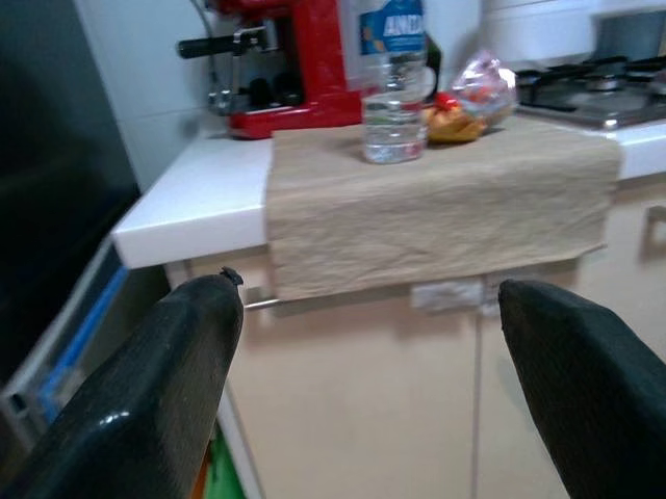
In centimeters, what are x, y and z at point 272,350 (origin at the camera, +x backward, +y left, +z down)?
(-43.4, 6.4, 10.4)

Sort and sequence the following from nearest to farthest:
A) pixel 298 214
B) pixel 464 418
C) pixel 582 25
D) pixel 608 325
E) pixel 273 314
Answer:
pixel 608 325, pixel 298 214, pixel 273 314, pixel 464 418, pixel 582 25

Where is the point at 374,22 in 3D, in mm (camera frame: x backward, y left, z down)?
(-363, -34, -195)

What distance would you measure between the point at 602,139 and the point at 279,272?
325 mm

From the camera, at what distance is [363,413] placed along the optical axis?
1.624 ft

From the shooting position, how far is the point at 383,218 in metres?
0.367

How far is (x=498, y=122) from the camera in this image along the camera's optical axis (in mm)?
476

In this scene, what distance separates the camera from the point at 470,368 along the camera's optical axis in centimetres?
49.0

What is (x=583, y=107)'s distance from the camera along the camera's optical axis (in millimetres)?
492

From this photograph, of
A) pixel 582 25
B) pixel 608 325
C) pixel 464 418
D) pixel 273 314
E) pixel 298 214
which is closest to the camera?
pixel 608 325

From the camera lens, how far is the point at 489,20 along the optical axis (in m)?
0.706

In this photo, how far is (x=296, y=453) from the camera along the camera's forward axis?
511mm

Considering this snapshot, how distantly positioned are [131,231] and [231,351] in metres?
0.293

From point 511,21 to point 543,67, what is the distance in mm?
90

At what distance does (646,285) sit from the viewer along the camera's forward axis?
48.3 cm

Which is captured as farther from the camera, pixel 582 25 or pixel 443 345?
pixel 582 25

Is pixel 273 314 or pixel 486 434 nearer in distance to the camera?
pixel 273 314

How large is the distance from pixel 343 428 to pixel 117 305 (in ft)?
0.945

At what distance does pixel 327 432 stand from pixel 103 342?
0.880 ft

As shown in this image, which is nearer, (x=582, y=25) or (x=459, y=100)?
(x=459, y=100)

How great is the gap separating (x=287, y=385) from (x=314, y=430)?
3.23 inches

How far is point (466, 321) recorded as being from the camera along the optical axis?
458mm

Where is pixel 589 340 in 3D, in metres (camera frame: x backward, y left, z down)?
(-0.068, -0.041, 0.015)
